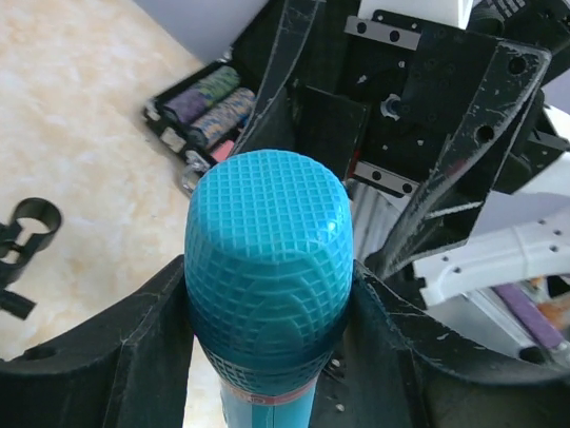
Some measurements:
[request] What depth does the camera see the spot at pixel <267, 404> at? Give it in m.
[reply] Around 0.130 metres
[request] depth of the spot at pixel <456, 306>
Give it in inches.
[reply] Around 34.1 inches
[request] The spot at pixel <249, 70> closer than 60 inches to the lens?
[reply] Yes
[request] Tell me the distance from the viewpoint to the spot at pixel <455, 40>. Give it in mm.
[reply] Around 227 millimetres
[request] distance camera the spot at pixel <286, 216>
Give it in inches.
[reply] Around 3.8 inches
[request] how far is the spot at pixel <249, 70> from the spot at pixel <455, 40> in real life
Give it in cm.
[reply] Around 56.5 centimetres
